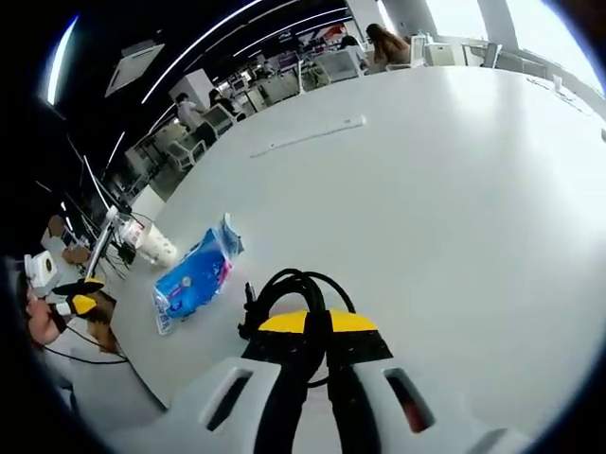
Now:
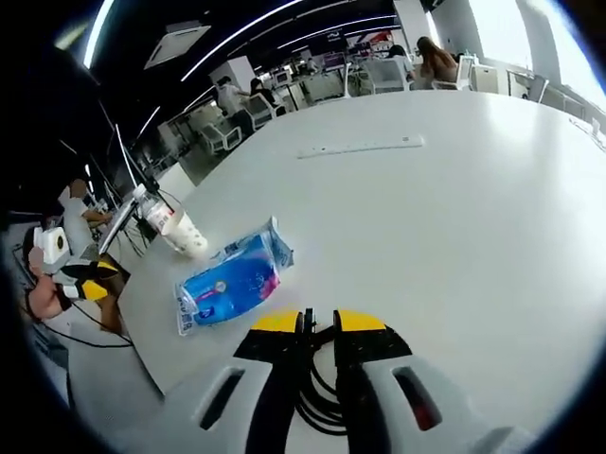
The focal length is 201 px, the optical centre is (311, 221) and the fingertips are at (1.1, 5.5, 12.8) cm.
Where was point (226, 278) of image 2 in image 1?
[190, 273]
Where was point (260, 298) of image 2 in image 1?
[218, 284]
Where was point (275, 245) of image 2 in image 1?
[227, 236]
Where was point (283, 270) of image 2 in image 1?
[235, 256]
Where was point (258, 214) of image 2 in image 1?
[217, 214]
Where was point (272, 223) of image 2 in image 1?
[225, 218]
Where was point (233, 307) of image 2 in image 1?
[198, 297]
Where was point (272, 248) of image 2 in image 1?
[223, 238]
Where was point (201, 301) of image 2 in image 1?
[172, 298]
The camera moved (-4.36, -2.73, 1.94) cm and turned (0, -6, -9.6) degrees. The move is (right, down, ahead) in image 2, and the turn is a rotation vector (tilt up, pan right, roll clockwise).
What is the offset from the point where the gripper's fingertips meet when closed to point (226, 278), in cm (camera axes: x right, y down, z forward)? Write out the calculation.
Same point in image 1: (190, 273)
Lens distortion: large, but it has little effect on this depth
Without the rotation = (190, 273) rotated by (0, 6, 9.6) degrees = (211, 252)
Disparity in y = 252 − 278 = -26 px
Pixels from centre = 252 − 221 = 31 px
Depth = (focal length × move down − pixels from centre × move ahead) / disparity = (201 × (-2.73) − 31 × 1.94) / (-26) = (-548.73 − 60.14) / (-26) = -608.87 / (-26) = 23.4 cm
Right of the camera ≈ -10.9 cm
Down from the camera ≈ 7.3 cm
From the fingertips = (right, down, depth) − fingertips = (-10.9, 7.3, 23.4) − (1.1, 5.5, 12.8) = (-12.0, 1.8, 10.6) cm
Between the fingers? no
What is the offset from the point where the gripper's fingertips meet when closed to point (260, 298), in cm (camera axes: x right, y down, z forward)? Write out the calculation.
Same point in image 1: (218, 284)
Lens distortion: large, but it has little effect on this depth
Without the rotation = (218, 284) rotated by (0, 6, 9.6) degrees = (234, 267)
Disparity in y = 267 − 298 = -31 px
Pixels from centre = 267 − 221 = 46 px
Depth = (focal length × move down − pixels from centre × move ahead) / disparity = (201 × (-2.73) − 46 × 1.94) / (-31) = (-548.73 − 89.24) / (-31) = -637.97 / (-31) = 20.6 cm
Right of the camera ≈ -5.6 cm
Down from the camera ≈ 8.6 cm
From the fingertips = (right, down, depth) − fingertips = (-5.6, 8.6, 20.6) − (1.1, 5.5, 12.8) = (-6.7, 3.1, 7.8) cm
Between the fingers? no
